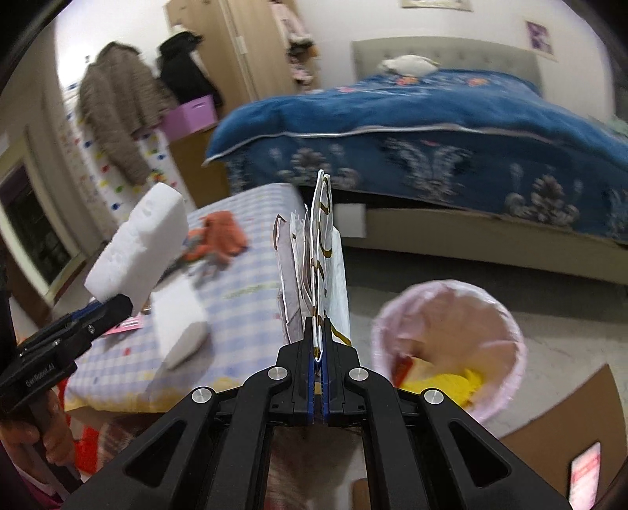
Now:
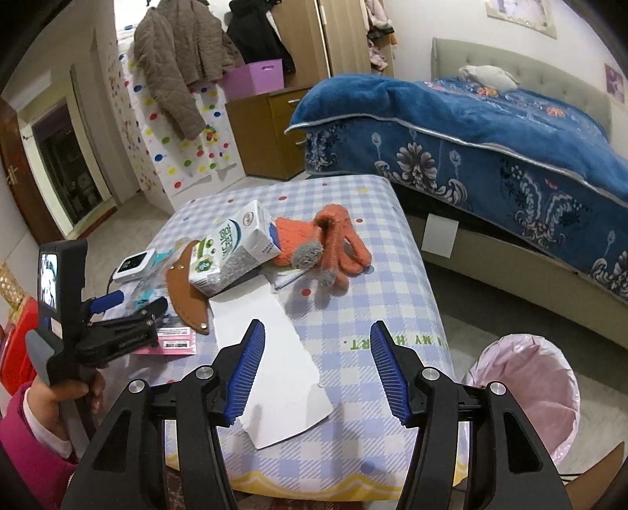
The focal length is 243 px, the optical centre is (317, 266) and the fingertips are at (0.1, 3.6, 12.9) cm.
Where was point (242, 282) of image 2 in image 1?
[168, 277]
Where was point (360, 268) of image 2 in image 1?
[239, 249]
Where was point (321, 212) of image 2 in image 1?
[207, 218]
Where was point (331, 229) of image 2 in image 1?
[211, 226]
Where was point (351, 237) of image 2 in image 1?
[232, 230]
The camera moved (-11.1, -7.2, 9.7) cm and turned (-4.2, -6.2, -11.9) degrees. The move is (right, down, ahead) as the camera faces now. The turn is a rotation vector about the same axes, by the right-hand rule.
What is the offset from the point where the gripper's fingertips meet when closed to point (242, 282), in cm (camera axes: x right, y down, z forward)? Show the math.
In image 1: (168, 277)
Lens distortion: too large to triangulate
Depth by eye ≈ 26.4 cm
Right of the camera ≈ -8.4 cm
Down from the camera ≈ 1.8 cm
From the fingertips = (right, down, depth) − fingertips = (-8.4, 1.8, 26.4) − (0.1, 3.6, 12.9) = (-8.5, -1.8, 13.5) cm
Would closing now pinch that exact spot? no
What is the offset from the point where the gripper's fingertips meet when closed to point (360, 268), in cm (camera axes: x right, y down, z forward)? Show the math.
In image 1: (239, 249)
Lens distortion: small
Corrected for the turn = (239, 249) rotated by (4.2, 6.2, 11.9) degrees = (273, 219)
Disparity in x = 273 − 360 = -87 px
Pixels from centre = 273 − 317 = -44 px
Depth = (focal length × move right − pixels from centre × move ahead) / disparity = (243 × (-11.1) − (-44) × 9.7) / (-87) = (-2697.3 − (-426.8)) / (-87) = -2270.5 / (-87) = 26.1 cm
Right of the camera = (x − centre x) × depth / focal length = (360 − 317) × 26.1 / 243 = 4.6 cm
Down from the camera = (y − centre y) × depth / focal length = (268 − 266) × 26.1 / 243 = 0.2 cm
From the fingertips = (right, down, depth) − fingertips = (4.6, 0.2, 26.1) − (0.1, 3.6, 12.9) = (4.5, -3.4, 13.2) cm
Would closing now pinch that exact spot? no
